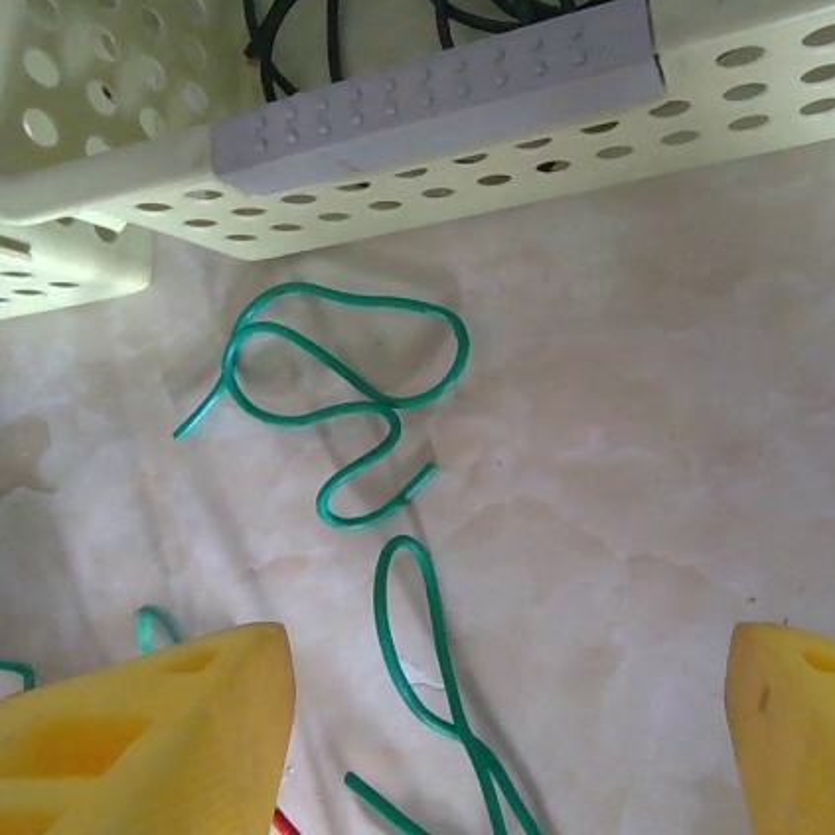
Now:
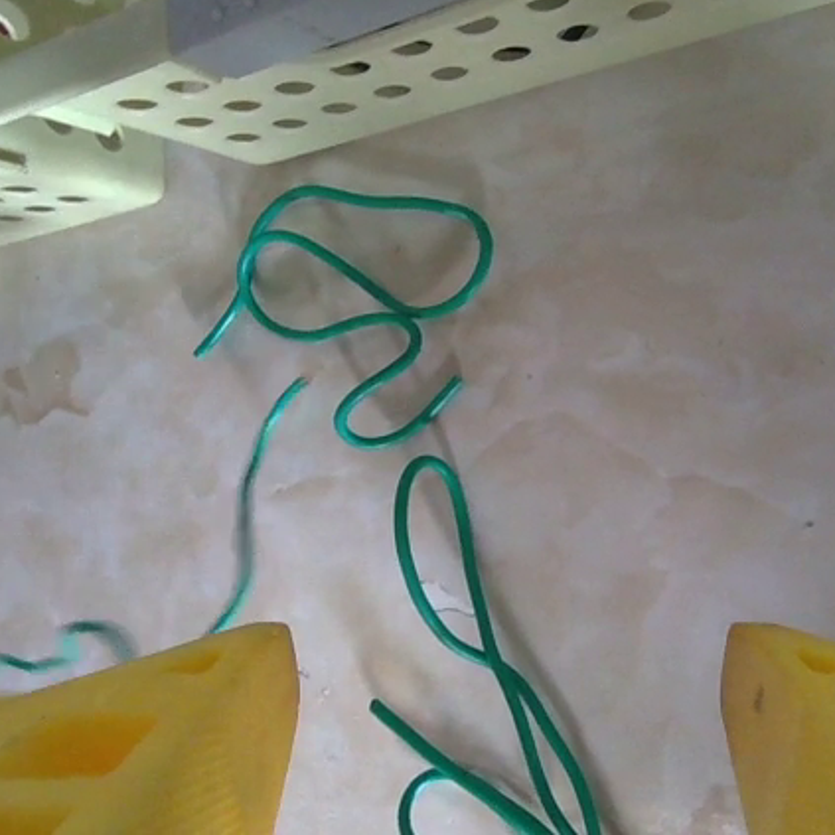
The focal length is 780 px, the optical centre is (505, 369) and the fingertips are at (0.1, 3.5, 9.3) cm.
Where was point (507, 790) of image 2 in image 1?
out of view
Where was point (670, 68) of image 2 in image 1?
[627, 198]
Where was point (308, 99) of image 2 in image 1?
[309, 209]
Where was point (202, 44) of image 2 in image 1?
[244, 169]
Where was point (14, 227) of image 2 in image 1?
out of view
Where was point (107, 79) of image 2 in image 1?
[143, 189]
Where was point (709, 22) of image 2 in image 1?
[662, 163]
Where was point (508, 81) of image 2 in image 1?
[486, 202]
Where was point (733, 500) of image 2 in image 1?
[684, 578]
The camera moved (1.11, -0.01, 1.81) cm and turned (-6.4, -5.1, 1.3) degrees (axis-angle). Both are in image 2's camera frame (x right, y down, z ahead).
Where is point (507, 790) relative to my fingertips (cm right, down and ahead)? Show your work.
In image 1: out of view, so can't triangulate
Estimated depth ≈ 18.0 cm
Right of the camera = (x - centre x) · depth / focal length = (507 - 505) · 18.0 / 780 = 0.0 cm
Down from the camera = (y - centre y) · depth / focal length = (790 - 369) · 18.0 / 780 = 9.7 cm
Offset = (right, down, depth) - fingertips = (0.0, 9.7, 18.0) - (0.1, 3.5, 9.3) = (-0.1, 6.2, 8.7) cm
If I closed now, would that point be between the fingertips? no
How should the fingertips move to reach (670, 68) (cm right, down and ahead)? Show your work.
In image 1: (627, 198)
Lens distortion: small
Without the rotation = (627, 198) rotated by (6.4, 5.1, -1.3) degrees = (699, 96)
Shift in x = 699 - 670 = 29 px
Pixels from centre = 699 - 505 = 194 px
Depth = (focal length · move right - pixels from centre · move ahead) / shift = (780 · 1.11 - 194 · 1.81) / 29 = (865.8 - 351.14) / 29 = 514.66 / 29 = 17.7 cm
Right of the camera = (x - centre x) · depth / focal length = (670 - 505) · 17.7 / 780 = 3.7 cm
Down from the camera = (y - centre y) · depth / focal length = (68 - 369) · 17.7 / 780 = -6.8 cm
Offset = (right, down, depth) - fingertips = (3.7, -6.8, 17.7) - (0.1, 3.5, 9.3) = (3.6, -10.3, 8.4) cm
If I closed now, would that point be between the fingertips? no
